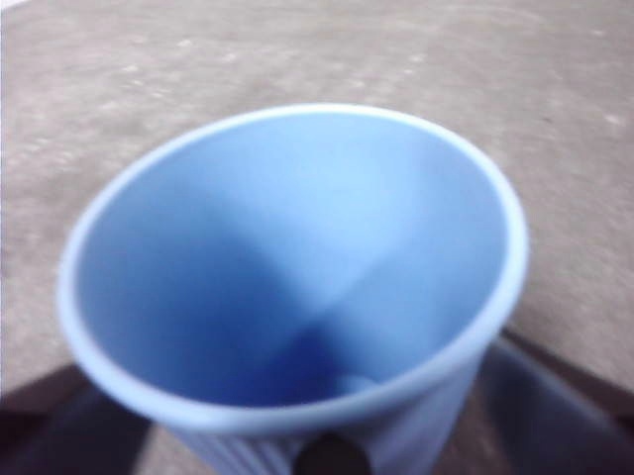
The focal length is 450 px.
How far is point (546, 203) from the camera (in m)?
0.23
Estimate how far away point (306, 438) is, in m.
0.06
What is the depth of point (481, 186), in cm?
8.5
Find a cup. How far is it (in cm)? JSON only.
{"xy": [298, 286], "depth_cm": 13.6}
